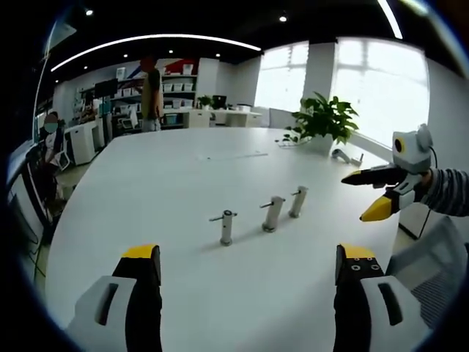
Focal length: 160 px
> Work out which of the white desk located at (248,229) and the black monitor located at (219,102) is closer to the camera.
the white desk
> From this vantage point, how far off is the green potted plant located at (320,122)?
around 29.2 in
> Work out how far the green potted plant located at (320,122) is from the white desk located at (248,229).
around 29.5 in
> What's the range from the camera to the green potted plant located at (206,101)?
around 117.7 in
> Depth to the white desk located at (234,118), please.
around 144.2 in
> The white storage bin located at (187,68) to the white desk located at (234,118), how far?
around 103.6 in
